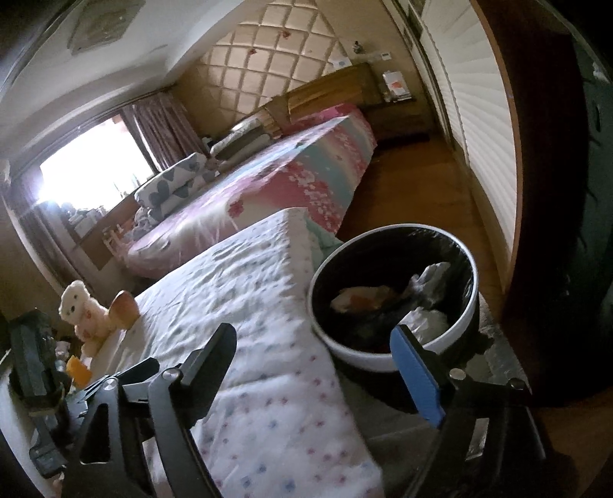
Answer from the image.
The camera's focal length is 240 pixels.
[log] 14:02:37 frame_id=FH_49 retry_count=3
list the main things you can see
bed, bin, stuffed toy, curtains, window, gripper fingers
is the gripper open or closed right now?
The gripper is open.
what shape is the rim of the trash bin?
round
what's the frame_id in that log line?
FH_49
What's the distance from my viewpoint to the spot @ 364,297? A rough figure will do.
0.3 meters
